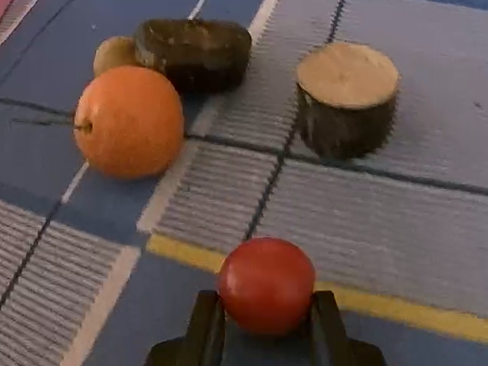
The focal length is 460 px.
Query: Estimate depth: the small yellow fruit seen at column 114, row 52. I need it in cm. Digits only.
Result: 18.1
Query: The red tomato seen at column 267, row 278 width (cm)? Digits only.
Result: 2.4
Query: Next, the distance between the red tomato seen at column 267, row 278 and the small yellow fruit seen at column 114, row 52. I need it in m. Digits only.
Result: 0.125
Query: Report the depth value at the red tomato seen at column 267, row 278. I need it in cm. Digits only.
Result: 10.8
